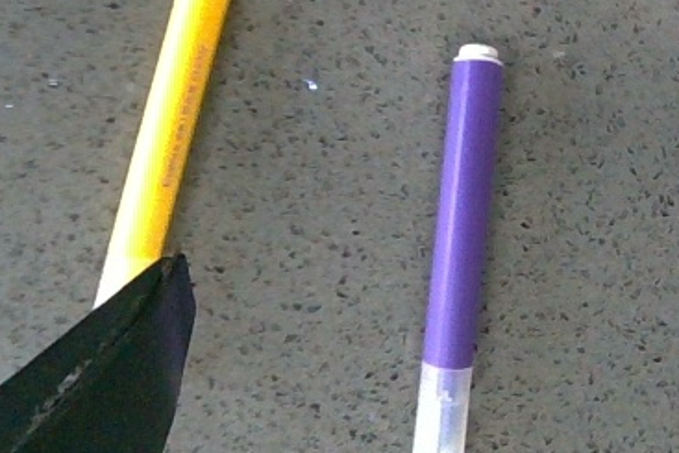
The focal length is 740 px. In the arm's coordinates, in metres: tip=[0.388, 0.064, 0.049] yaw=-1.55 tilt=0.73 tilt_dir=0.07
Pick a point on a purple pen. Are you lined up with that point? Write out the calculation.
Purple pen: at (465, 224)
Going straight down, the gripper lands at: (448, 279)
Error right in the image ≈ 0.005 m
Error up in the image ≈ 0.017 m
Image right, in the arm's axes = (cos(yaw), sin(yaw)) = (cos(-1.55), sin(-1.55)) = (0.021, -1.000)
Image up, in the arm's axes = (-sin(yaw), cos(yaw)) = (1.000, 0.021)
Move = error right × image right + error up × image up = 0.005 × (0.021, -1.000) + 0.017 × (1.000, 0.021) = (0.017, -0.005) m
Target = tip + move = (0.388, 0.064) + (0.017, -0.005) = (0.405, 0.059) m
Distance to move = √(0.017² + (-0.005)²) = 0.018 m
Lined up (within 0.02 m)? 0.018 < 0.02, so yes
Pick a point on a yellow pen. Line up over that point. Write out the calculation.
Yellow pen: at (172, 115)
Going straight down, the gripper lands at: (448, 279)
Error right in the image ≈ -0.085 m
Error up in the image ≈ 0.048 m
Image right, in the arm's axes = (cos(yaw), sin(yaw)) = (cos(-1.55), sin(-1.55)) = (0.021, -1.000)
Image up, in the arm's axes = (-sin(yaw), cos(yaw)) = (1.000, 0.021)
Move = error right × image right + error up × image up = -0.085 × (0.021, -1.000) + 0.048 × (1.000, 0.021) = (0.046, 0.086) m
Target = tip + move = (0.388, 0.064) + (0.046, 0.086) = (0.434, 0.150) m
Distance to move = √(0.046² + 0.086²) = 0.098 m
Lined up before the move (within 0.02 m)? 0.098 ≥ 0.02, so no
